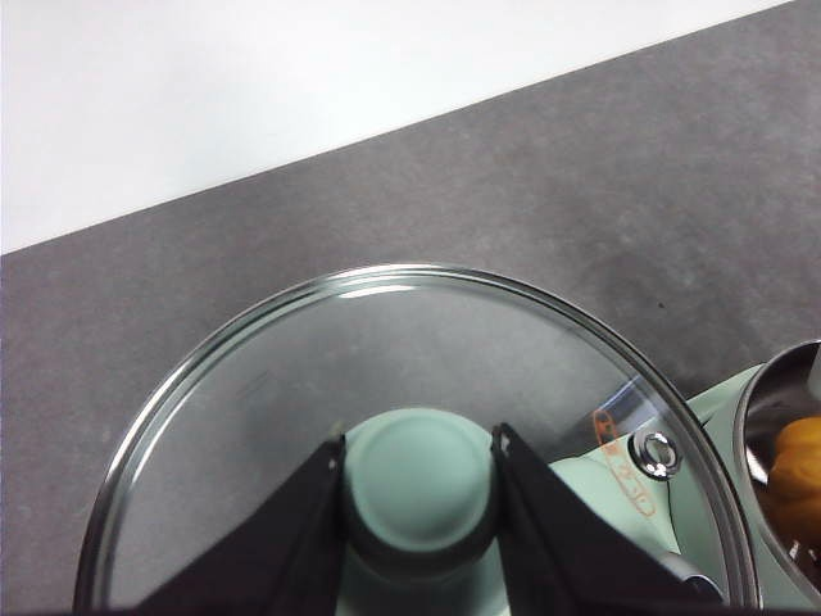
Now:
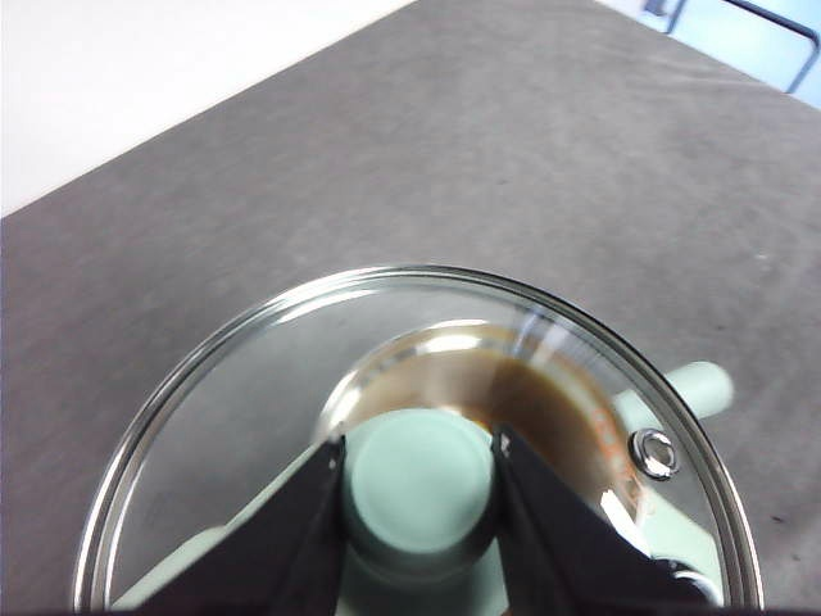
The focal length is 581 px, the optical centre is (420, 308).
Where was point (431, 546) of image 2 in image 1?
moved
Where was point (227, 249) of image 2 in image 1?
[558, 213]
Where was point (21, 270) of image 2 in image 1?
[381, 187]
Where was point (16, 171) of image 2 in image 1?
[394, 100]
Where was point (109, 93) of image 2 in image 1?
[488, 47]
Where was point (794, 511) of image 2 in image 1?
out of view
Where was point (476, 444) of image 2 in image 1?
moved
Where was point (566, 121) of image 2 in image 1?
out of view
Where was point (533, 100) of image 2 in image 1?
out of view
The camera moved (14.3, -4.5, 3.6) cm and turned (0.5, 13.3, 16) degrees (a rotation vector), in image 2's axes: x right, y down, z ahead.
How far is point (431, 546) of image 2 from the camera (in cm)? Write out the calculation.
Same point in image 1: it moved, so can't triangulate
Depth ≈ 9.6 cm
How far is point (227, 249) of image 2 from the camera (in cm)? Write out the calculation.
Same point in image 1: (558, 213)
Lens distortion: small
Corrected for the turn = (558, 213) rotated by (-0.5, -13.3, -16) degrees = (392, 205)
Disparity in x = 392 − 227 = 165 px
Pixels from centre = 392 − 420 = -28 px
Depth = (focal length × move right − pixels from centre × move ahead) ÷ disparity = (581 × 14.3 − (-28) × 3.6) ÷ 165 = (8308.3 − (-100.8)) ÷ 165 = 8409.1 ÷ 165 = 51.0 cm
